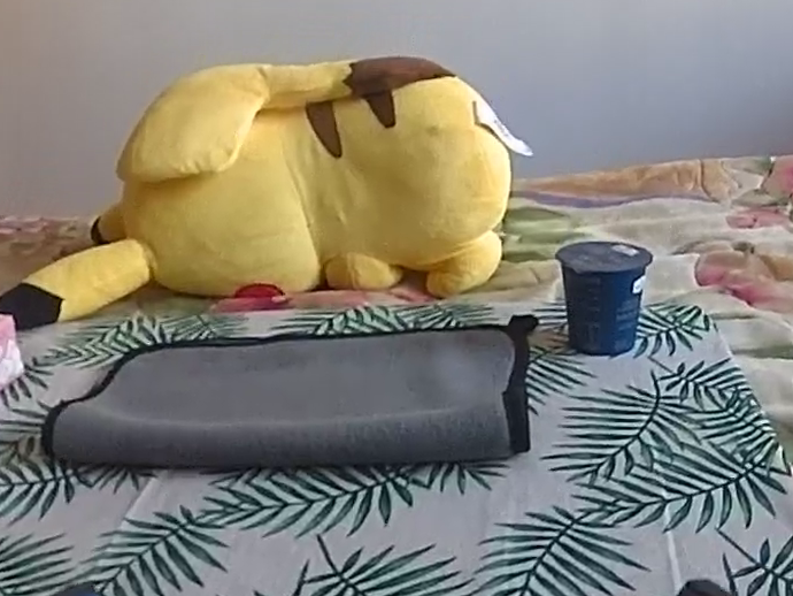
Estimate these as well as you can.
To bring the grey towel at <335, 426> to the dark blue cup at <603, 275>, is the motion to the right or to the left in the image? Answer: right
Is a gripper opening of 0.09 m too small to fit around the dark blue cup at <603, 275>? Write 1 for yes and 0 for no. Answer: 0
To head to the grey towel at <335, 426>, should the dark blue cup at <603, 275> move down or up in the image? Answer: down
